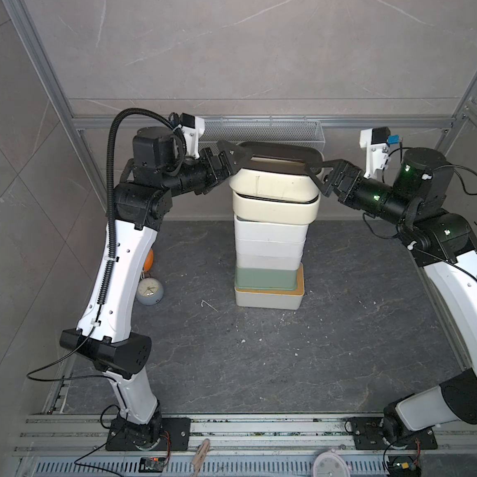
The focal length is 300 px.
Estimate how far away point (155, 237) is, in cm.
49.6
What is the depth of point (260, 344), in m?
0.904
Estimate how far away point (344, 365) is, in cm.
86.8
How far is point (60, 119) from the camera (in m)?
0.905
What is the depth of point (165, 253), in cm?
113.1
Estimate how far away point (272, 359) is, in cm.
87.5
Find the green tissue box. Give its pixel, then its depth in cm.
(245, 278), 88.5 cm
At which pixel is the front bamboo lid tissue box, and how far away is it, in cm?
(246, 248), 78.1 cm
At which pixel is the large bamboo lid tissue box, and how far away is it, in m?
(275, 299), 0.932 m
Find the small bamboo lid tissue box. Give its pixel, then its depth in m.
(254, 261), 0.827 m
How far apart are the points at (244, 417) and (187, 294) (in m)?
0.414
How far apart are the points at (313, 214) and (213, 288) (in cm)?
48.7
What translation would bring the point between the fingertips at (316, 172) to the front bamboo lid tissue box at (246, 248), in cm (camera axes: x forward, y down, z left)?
17.5, 15.5, 13.9
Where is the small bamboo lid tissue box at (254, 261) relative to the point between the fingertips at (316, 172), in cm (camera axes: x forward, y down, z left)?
22.1, 19.1, 11.6
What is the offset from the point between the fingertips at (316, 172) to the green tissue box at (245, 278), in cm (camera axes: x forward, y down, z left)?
27.9, 24.2, 14.1
